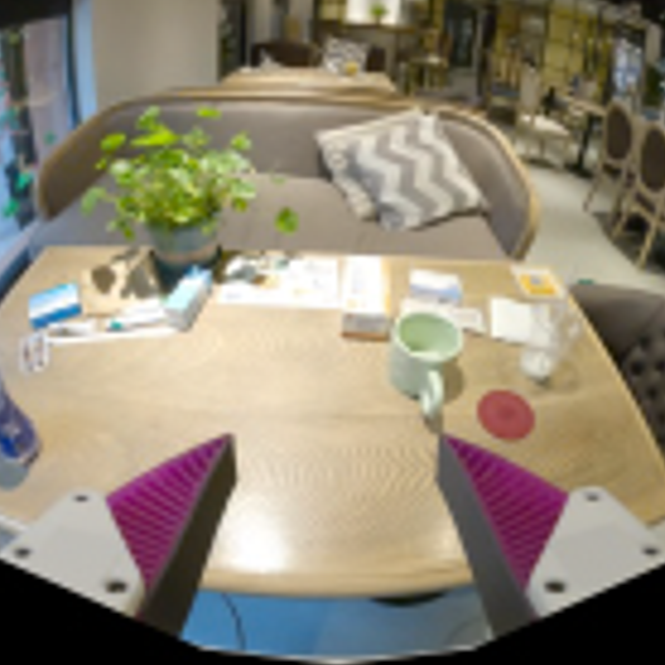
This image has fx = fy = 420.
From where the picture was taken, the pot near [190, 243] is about 0.69 m away.
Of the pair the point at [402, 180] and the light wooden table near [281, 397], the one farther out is the point at [402, 180].
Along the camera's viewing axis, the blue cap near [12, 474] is 0.42 m out.
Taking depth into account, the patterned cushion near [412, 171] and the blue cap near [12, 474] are 1.41 m apart.
